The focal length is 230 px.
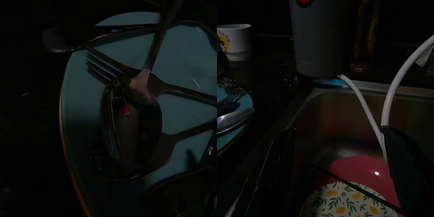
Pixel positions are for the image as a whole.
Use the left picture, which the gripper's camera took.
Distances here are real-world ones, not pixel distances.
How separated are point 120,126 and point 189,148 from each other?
0.05 metres

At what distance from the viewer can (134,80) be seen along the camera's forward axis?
0.446ft

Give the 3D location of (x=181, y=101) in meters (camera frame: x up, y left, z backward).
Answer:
(0.005, -0.052, -0.164)

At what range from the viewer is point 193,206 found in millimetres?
107

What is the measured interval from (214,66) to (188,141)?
9.4cm

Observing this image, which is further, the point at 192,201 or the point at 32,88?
the point at 32,88

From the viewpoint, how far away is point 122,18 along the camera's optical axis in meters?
0.16

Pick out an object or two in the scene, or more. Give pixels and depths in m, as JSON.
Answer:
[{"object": "large spoon", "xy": [134, 128], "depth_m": 0.121}]

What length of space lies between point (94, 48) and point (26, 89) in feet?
0.15

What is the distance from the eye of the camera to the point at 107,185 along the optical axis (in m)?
0.10

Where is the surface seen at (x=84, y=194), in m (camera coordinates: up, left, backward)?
(-0.033, 0.009, -0.091)

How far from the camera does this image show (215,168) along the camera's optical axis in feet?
0.31

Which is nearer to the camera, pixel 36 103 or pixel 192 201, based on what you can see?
pixel 192 201

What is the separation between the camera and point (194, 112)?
16.3 centimetres

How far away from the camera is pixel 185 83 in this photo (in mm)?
176

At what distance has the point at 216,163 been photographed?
0.317 feet

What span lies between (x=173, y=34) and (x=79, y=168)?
0.15 meters

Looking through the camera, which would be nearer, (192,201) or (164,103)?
(192,201)
